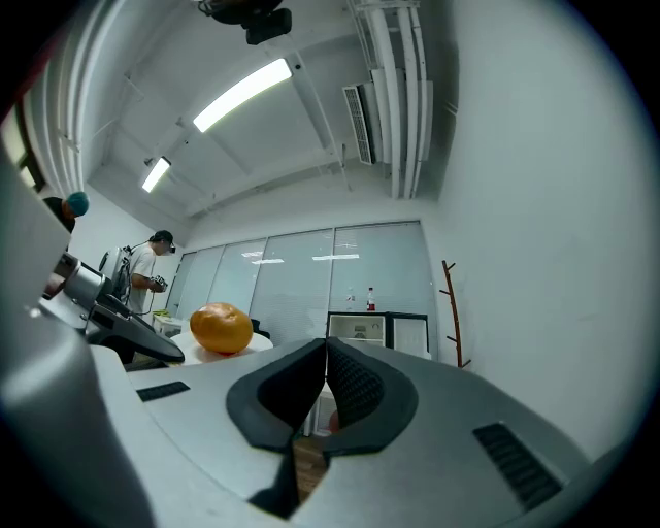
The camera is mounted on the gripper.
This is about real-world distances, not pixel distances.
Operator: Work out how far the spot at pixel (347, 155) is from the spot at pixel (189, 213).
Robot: Straight line: 3.91 m.
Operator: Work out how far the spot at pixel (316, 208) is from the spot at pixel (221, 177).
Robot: Straight line: 2.05 m.
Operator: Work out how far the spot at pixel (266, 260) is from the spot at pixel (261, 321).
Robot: Straight line: 0.82 m.
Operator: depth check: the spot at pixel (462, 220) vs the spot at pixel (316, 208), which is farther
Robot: The spot at pixel (316, 208) lies farther out.
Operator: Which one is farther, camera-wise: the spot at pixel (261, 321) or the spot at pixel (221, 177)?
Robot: The spot at pixel (221, 177), by depth.
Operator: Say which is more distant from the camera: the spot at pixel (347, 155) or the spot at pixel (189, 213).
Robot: That's the spot at pixel (189, 213).
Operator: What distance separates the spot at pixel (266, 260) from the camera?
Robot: I'd estimate 2.08 m.
